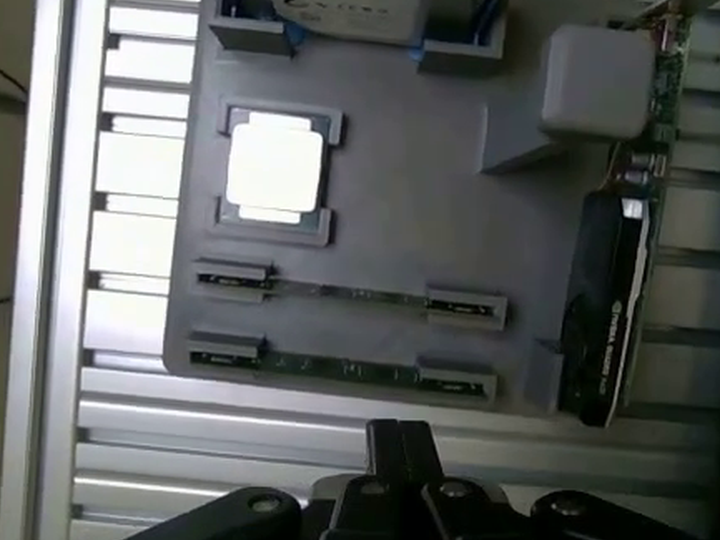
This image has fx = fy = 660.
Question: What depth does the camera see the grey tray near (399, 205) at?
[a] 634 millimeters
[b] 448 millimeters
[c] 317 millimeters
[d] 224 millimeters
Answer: [c] 317 millimeters

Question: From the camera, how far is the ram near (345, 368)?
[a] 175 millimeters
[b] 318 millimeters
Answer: [b] 318 millimeters

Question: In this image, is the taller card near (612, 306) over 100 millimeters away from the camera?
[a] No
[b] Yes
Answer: [b] Yes

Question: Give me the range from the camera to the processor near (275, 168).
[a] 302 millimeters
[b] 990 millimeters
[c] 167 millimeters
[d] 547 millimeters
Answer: [a] 302 millimeters

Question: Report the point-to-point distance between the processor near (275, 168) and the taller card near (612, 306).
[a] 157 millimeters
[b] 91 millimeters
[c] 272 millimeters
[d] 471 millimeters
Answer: [a] 157 millimeters

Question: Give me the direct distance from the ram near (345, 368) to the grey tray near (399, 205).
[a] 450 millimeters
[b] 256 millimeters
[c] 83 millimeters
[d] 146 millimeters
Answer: [c] 83 millimeters

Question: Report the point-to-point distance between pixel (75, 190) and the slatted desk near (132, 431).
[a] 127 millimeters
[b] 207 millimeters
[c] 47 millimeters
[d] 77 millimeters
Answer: [a] 127 millimeters

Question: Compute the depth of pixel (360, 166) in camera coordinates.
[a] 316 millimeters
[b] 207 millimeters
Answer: [a] 316 millimeters

